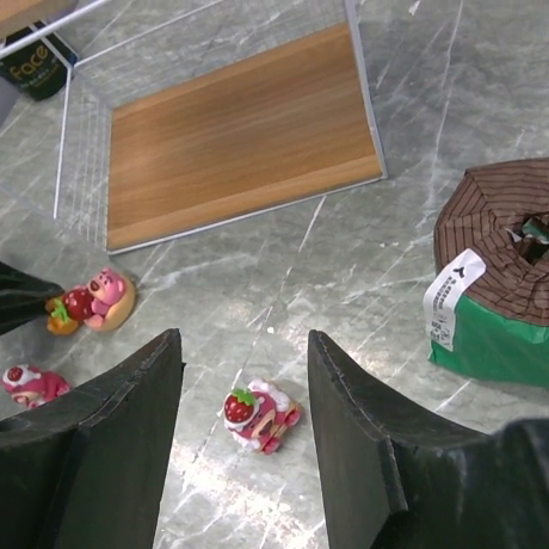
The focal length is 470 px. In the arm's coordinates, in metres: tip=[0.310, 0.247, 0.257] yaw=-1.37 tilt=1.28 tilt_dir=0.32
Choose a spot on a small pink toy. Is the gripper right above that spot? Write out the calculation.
Small pink toy: pixel (259, 412)
Going straight down, the gripper lands at: (373, 418)
Offset right in the image ≈ -0.072 m
Offset up in the image ≈ 0.001 m
Image right, in the arm's axes = (cos(yaw), sin(yaw)) = (cos(-1.37), sin(-1.37)) = (0.199, -0.980)
Image up, in the arm's axes = (-sin(yaw), cos(yaw)) = (0.980, 0.199)
Move = offset right × image right + offset up × image up = -0.072 × (0.199, -0.980) + 0.001 × (0.980, 0.199) = (-0.013, 0.071) m
New position = tip + move = (0.310, 0.247) + (-0.013, 0.071) = (0.297, 0.318) m
Distance to move = √((-0.013)² + 0.071²) = 0.072 m
Lined up (within 0.02 m)? 0.072 ≥ 0.02, so no
